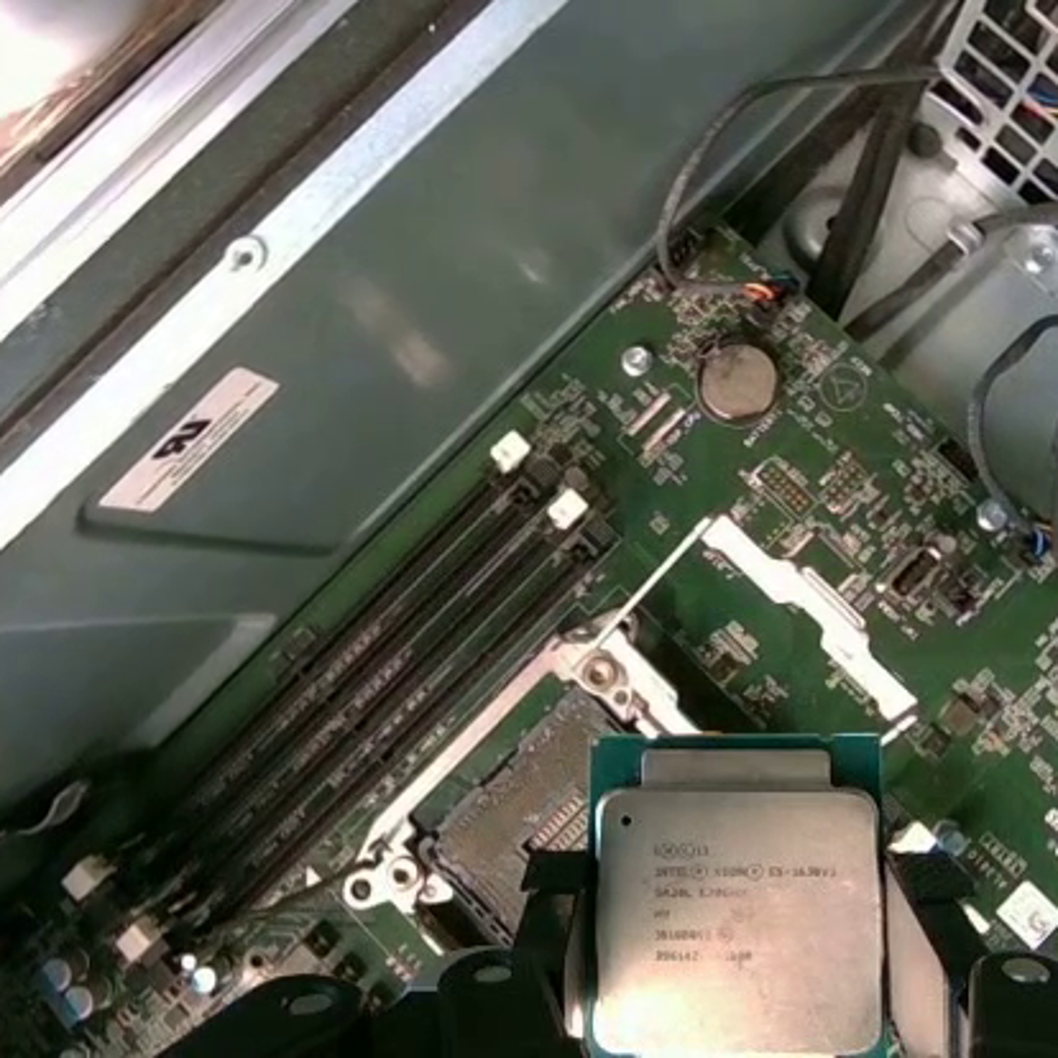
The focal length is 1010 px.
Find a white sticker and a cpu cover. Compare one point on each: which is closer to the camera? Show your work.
White sticker: at (182, 438), depth ≈ 15.7 cm
Cpu cover: at (813, 596), depth ≈ 26.0 cm
Depths: 15.7 < 26.0
Closer to the camera: white sticker
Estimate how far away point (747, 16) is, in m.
0.201
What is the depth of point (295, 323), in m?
0.157
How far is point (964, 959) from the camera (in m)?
0.115
